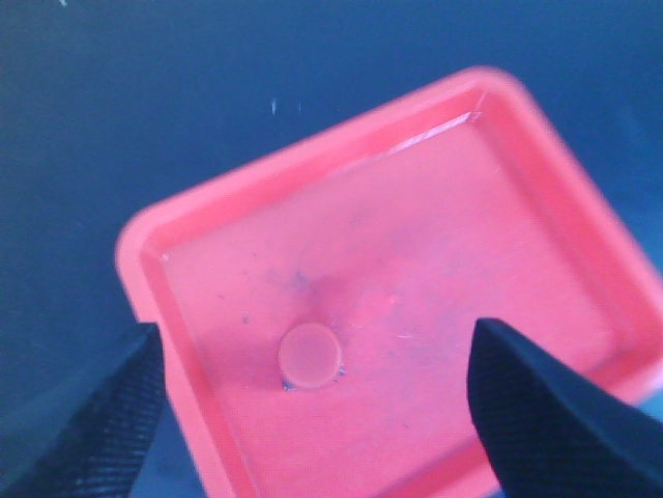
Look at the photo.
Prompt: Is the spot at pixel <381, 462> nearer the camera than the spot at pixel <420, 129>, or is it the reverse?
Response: the spot at pixel <381, 462>

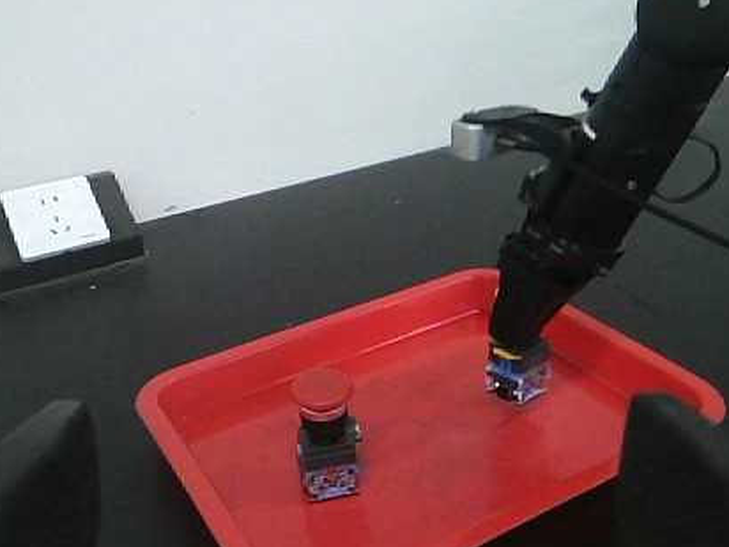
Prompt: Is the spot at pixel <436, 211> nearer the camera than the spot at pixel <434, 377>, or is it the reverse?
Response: the spot at pixel <434, 377>

